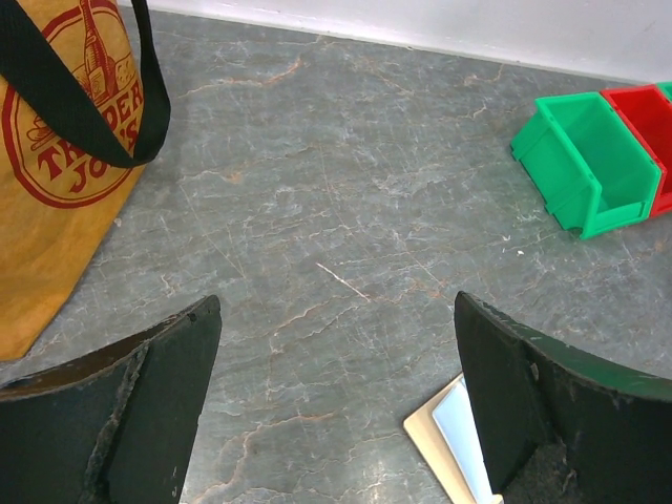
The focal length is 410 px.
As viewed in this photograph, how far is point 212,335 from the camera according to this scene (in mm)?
139

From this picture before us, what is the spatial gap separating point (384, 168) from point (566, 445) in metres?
0.459

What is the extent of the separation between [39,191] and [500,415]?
0.332 meters

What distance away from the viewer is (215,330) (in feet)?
0.471

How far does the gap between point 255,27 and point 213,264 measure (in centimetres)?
36.7

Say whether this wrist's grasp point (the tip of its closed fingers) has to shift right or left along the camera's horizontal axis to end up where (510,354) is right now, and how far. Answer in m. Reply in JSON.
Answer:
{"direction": "right", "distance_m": 0.043}

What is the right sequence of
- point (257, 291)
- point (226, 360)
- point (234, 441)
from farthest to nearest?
1. point (257, 291)
2. point (226, 360)
3. point (234, 441)

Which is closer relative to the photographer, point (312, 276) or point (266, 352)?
point (266, 352)

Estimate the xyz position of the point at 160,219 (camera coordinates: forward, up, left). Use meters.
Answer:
(0.416, 0.034, 0.185)

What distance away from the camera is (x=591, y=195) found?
47.7 centimetres

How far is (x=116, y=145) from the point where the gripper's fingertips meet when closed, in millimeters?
254

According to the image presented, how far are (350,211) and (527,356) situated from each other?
38.9 centimetres

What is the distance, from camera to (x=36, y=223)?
30.2cm

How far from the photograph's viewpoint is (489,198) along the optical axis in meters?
0.531

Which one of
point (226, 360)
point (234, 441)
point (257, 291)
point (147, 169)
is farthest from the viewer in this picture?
point (147, 169)

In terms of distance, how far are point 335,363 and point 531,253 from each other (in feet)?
0.941

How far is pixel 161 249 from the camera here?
40.3cm

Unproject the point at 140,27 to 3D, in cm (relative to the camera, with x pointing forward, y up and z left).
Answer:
(36.3, 20.1, 18.0)

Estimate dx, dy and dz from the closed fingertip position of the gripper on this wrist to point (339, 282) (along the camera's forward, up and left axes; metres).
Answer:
(0.281, -0.011, 0.001)

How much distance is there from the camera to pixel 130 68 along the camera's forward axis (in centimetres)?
34.5

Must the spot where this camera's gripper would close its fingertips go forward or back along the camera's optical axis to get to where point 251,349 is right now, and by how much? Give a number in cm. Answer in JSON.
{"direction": "forward", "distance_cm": 23.2}

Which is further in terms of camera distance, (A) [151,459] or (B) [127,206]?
(B) [127,206]

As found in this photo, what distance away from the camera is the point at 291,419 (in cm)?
36.2

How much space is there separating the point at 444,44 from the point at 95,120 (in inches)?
21.83

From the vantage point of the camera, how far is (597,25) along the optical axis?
0.666 metres

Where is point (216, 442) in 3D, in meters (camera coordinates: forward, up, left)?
(0.341, -0.158, 0.105)

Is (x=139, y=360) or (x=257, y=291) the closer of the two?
(x=139, y=360)
